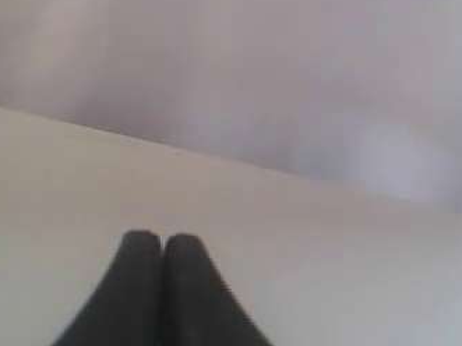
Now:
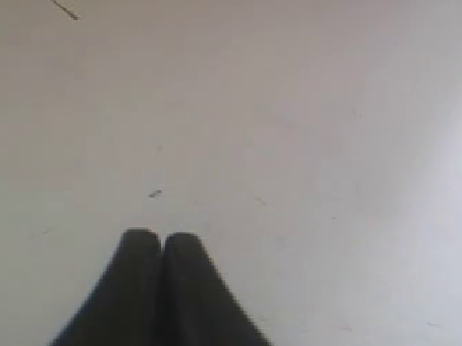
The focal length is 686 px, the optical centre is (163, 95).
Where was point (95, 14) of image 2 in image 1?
hidden
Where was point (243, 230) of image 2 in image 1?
out of view
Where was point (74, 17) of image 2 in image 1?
hidden
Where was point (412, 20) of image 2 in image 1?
out of view
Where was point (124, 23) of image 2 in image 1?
hidden
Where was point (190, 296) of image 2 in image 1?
on the gripper
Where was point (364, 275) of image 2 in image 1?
out of view
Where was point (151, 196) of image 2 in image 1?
out of view
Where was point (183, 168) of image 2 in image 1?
out of view
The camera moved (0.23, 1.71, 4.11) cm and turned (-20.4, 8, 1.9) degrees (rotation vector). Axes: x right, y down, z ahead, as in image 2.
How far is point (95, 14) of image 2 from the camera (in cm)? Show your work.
Match in image 1: hidden, so can't triangulate
Estimated depth ≈ 52.0 cm
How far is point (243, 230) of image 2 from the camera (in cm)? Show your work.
Match in image 1: out of view, so can't triangulate
Estimated depth ≈ 36.4 cm
